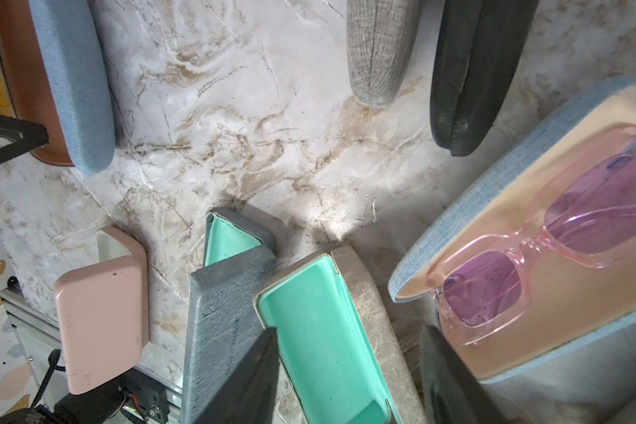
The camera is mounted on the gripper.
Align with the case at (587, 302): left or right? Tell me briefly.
From what I can see, right.
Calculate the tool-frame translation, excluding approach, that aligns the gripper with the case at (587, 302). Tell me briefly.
It's 113 millimetres to the right and 23 millimetres down.
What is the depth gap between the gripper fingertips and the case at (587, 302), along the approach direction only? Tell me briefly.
37 millimetres from the fingertips.
